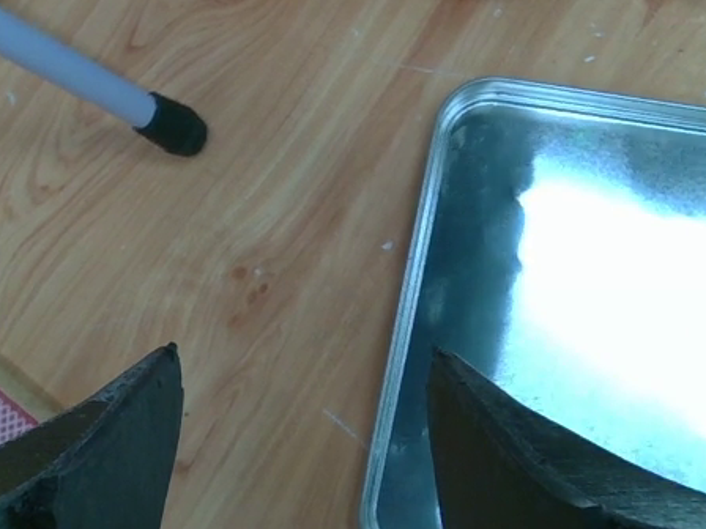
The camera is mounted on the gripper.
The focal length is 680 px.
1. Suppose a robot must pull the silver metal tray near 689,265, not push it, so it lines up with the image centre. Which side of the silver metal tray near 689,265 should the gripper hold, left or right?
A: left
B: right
A
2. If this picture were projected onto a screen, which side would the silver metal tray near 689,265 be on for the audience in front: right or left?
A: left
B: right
B
